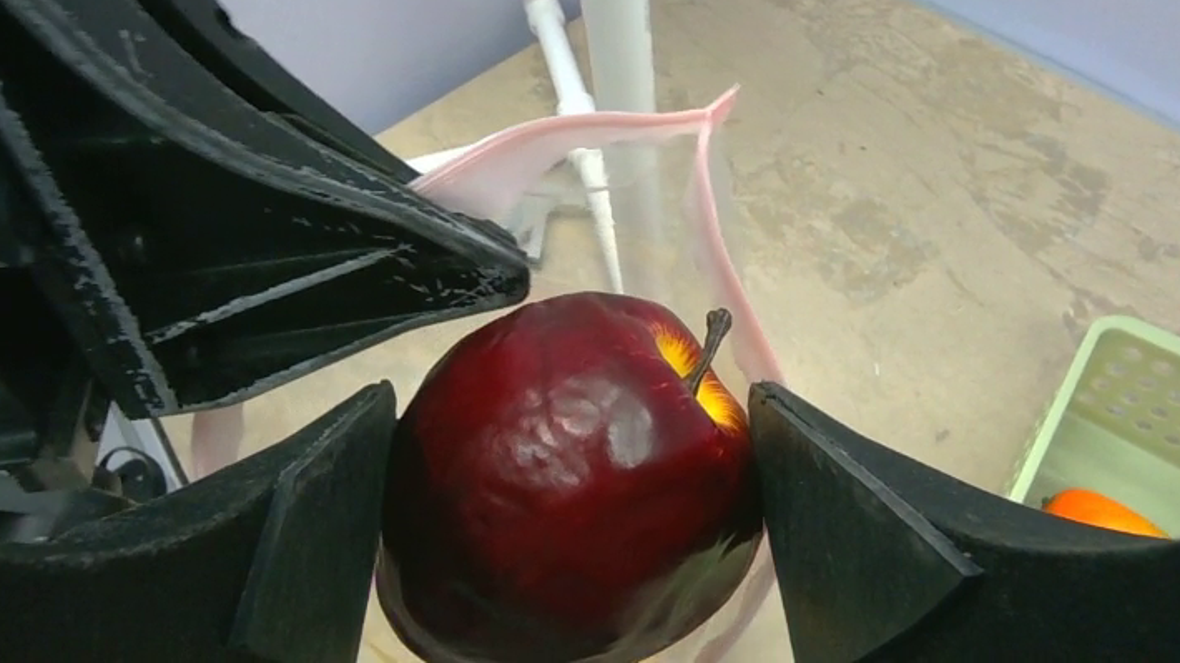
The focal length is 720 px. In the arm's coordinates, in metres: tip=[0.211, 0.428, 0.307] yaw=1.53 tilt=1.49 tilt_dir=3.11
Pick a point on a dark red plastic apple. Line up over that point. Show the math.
Dark red plastic apple: pixel (572, 496)
Going straight down, the gripper lands at: (573, 401)
Error right in the image ≈ 0.002 m
Error up in the image ≈ -0.029 m
Image right, in the arm's axes = (cos(yaw), sin(yaw)) = (cos(1.53), sin(1.53)) = (0.041, 0.999)
Image up, in the arm's axes = (-sin(yaw), cos(yaw)) = (-0.999, 0.041)
Move = error right × image right + error up × image up = 0.002 × (0.041, 0.999) + (-0.029) × (-0.999, 0.041) = (0.029, 0.001) m
New position = tip + move = (0.211, 0.428) + (0.029, 0.001) = (0.240, 0.429) m
Length of the move = √(0.029² + 0.001²) = 0.029 m
Already lined up (within 0.02 m)? 0.029 ≥ 0.02, so no
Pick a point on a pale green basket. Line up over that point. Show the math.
Pale green basket: pixel (1154, 431)
Going straight down, the gripper lands at: (573, 401)
Error right in the image ≈ 0.292 m
Error up in the image ≈ 0.103 m, ignoring height (the point only appears below the landing spot because of the viewpoint)
Image right, in the arm's axes = (cos(yaw), sin(yaw)) = (cos(1.53), sin(1.53)) = (0.041, 0.999)
Image up, in the arm's axes = (-sin(yaw), cos(yaw)) = (-0.999, 0.041)
Move = error right × image right + error up × image up = 0.292 × (0.041, 0.999) + 0.103 × (-0.999, 0.041) = (-0.091, 0.296) m
New position = tip + move = (0.211, 0.428) + (-0.091, 0.296) = (0.120, 0.724) m
Length of the move = √((-0.091)² + 0.296²) = 0.310 m
Already lined up (within 0.02 m)? 0.310 ≥ 0.02, so no
